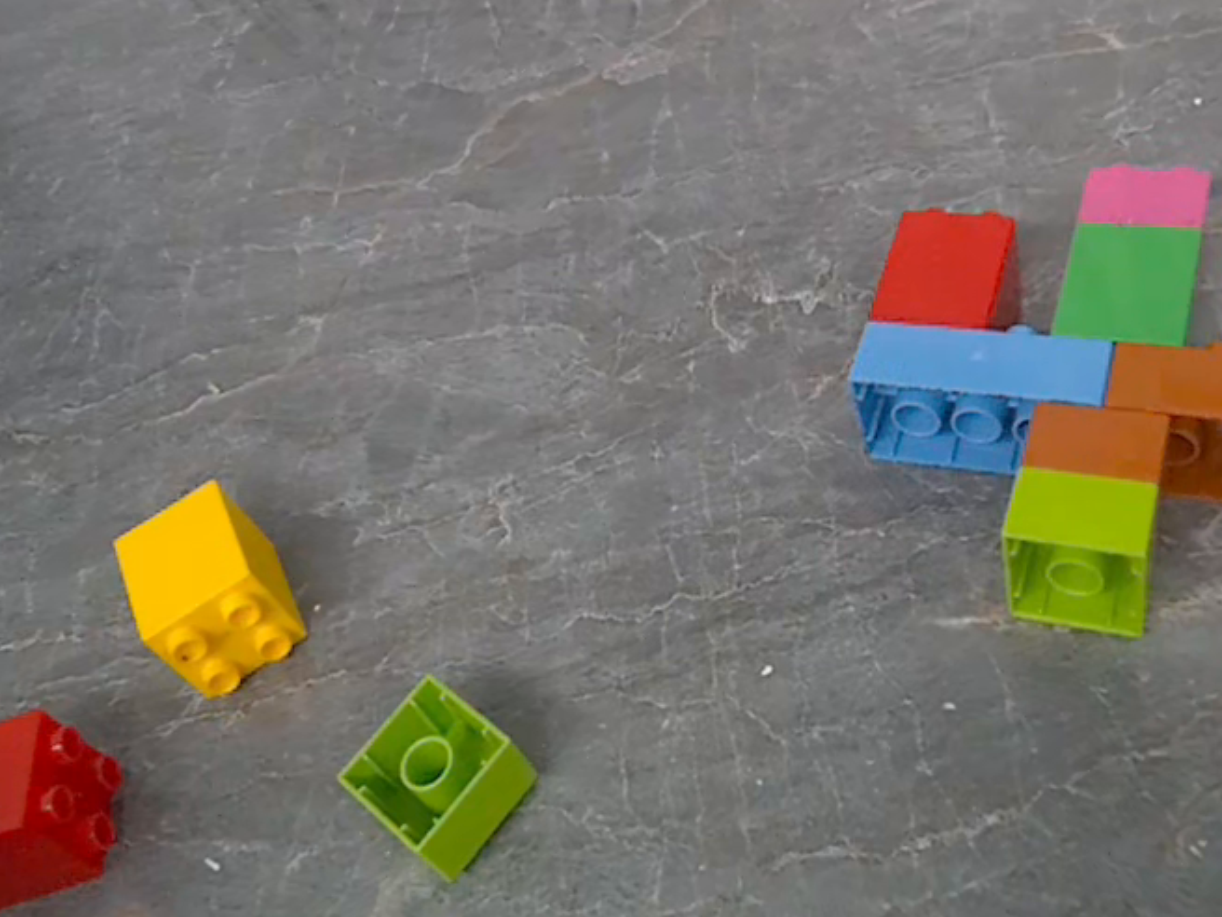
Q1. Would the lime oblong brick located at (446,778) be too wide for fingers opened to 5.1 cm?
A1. nope

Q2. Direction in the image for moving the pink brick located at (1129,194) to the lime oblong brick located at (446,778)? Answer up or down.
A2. down

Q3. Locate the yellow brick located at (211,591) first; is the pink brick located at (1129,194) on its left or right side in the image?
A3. right

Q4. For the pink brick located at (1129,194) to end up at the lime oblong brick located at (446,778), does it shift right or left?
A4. left

